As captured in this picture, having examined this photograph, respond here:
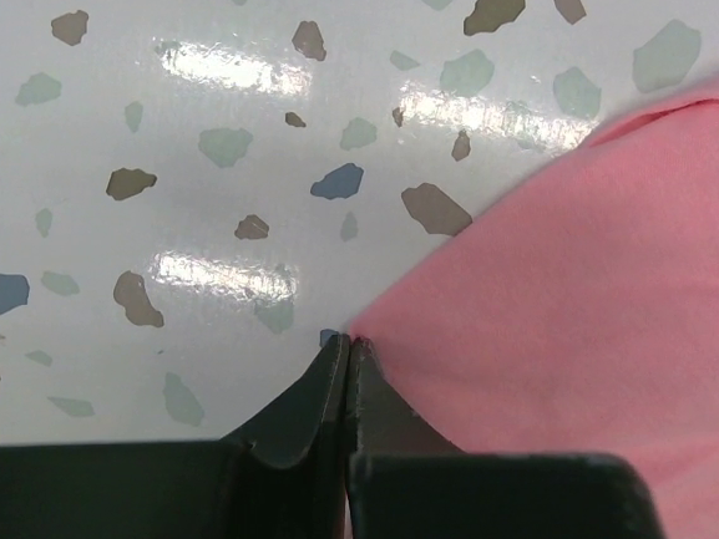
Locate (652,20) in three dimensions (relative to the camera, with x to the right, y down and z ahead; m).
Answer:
(0.081, -0.069, 0.130)

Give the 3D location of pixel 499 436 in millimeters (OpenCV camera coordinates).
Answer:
(44, 53, 151)

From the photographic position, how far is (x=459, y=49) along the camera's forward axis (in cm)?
13.3

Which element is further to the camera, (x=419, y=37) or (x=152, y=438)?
(x=152, y=438)

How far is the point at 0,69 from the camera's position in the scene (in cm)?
14.0

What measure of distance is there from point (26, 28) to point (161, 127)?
1.75 inches

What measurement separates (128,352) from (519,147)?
5.33 inches

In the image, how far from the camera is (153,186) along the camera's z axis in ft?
0.476

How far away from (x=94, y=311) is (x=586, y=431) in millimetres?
158

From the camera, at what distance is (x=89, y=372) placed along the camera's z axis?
0.519 feet

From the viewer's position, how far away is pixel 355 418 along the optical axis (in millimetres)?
85

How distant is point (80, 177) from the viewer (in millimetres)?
145

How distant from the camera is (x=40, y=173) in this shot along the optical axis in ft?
0.478

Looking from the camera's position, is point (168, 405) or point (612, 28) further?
point (168, 405)

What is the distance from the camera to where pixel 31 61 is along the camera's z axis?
0.139 meters

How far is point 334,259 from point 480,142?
5.5 centimetres
